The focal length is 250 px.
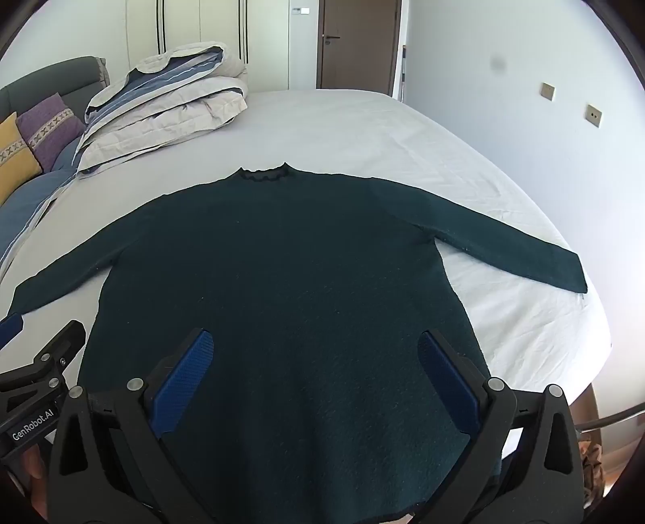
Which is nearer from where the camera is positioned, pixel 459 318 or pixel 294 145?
pixel 459 318

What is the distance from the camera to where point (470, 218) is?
14.48 inches

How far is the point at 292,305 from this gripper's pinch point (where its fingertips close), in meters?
0.136

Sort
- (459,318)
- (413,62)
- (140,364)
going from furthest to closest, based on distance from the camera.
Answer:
(413,62)
(459,318)
(140,364)

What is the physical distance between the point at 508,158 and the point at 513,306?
1.418 m

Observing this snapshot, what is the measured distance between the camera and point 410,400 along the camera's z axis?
18.7 centimetres

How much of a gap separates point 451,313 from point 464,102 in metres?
1.941

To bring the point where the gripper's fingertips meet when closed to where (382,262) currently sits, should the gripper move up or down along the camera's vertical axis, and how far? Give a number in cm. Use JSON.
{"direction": "up", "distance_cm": 3.2}

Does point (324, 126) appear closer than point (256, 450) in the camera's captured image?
No

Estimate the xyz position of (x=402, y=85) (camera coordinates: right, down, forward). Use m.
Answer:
(1.032, -1.999, 2.217)

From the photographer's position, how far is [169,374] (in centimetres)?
7.0

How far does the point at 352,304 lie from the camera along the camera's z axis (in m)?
0.264

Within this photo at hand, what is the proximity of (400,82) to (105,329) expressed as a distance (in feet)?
10.393

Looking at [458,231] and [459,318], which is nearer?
[459,318]

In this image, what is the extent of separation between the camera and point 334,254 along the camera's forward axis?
0.313 metres

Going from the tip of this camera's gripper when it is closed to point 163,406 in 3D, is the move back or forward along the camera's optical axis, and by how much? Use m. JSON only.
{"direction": "back", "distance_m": 0.069}

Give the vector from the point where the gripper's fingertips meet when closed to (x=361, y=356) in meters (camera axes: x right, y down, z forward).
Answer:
(0.046, 0.056, 0.093)

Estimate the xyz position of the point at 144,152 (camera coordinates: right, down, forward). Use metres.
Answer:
(-0.549, -0.348, 0.623)

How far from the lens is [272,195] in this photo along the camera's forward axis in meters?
0.410

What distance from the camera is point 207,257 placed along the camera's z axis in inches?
12.20

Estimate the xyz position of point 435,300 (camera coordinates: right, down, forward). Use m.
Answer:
(0.143, 0.048, 0.262)

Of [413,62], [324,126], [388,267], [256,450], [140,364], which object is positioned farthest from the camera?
[413,62]

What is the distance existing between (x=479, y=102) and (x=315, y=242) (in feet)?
5.901

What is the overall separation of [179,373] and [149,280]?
0.872ft

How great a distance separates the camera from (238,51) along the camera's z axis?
161.8 centimetres

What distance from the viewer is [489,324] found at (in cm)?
23.6

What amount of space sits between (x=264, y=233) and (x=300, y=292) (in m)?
0.112
